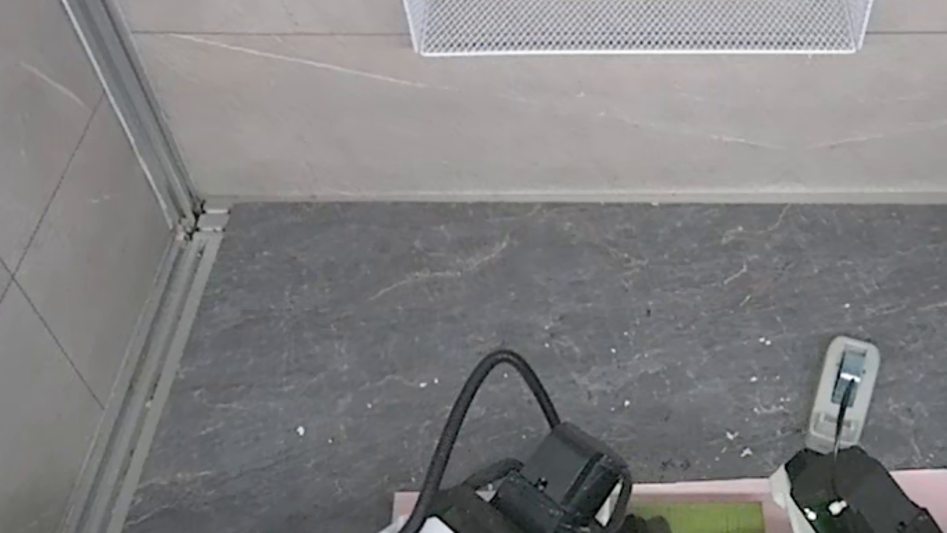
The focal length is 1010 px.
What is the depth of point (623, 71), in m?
1.127
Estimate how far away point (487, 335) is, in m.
1.108
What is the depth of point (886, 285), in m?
1.151
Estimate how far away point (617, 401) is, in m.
1.046
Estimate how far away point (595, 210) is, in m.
1.229
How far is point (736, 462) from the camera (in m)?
1.006
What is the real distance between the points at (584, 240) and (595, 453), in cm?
53.1
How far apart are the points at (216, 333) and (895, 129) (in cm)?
80.7
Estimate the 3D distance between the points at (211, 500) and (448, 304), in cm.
31.5
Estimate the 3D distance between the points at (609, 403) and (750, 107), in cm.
38.2
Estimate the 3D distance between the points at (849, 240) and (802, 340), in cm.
15.8
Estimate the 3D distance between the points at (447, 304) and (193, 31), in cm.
39.8
